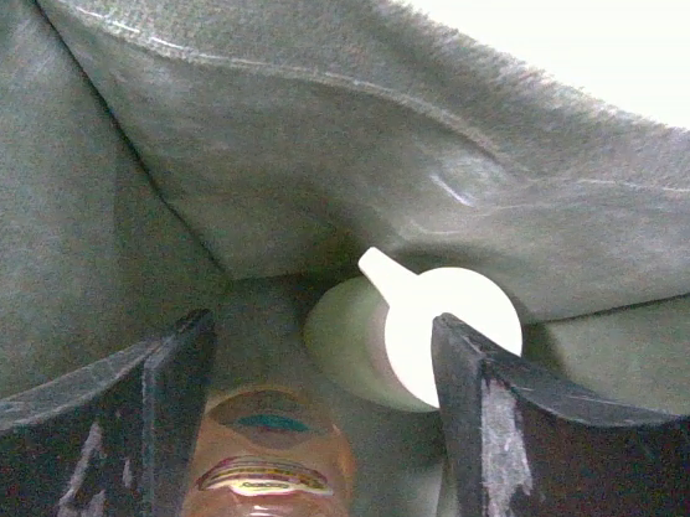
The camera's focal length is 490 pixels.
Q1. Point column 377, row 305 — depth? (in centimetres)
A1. Estimated at 17.8 centimetres.

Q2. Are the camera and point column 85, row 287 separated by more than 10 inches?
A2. no

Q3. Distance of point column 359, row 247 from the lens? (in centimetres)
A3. Around 20.0 centimetres.

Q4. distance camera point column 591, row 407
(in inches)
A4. Somewhere near 2.9 inches.

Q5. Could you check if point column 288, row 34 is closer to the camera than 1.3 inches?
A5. no

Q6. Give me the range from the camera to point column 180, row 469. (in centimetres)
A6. Approximately 11.7 centimetres.

